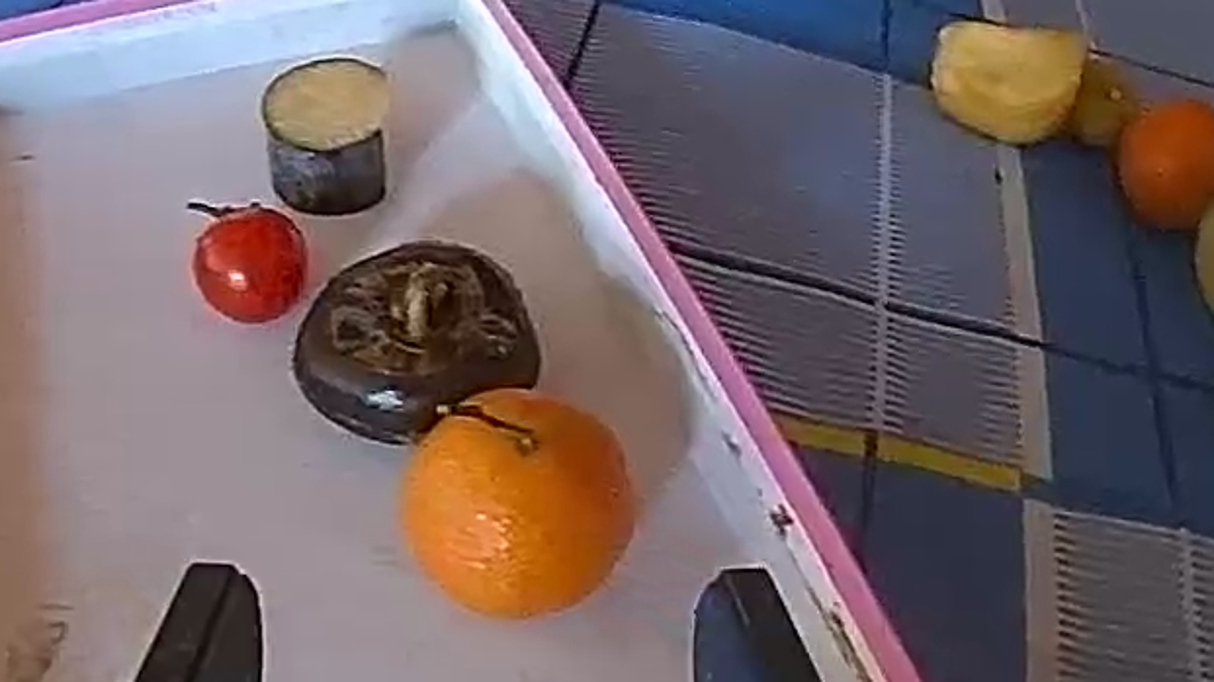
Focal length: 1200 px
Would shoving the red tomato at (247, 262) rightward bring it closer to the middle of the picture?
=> Yes.
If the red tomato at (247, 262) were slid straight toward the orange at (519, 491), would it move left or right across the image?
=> Right.
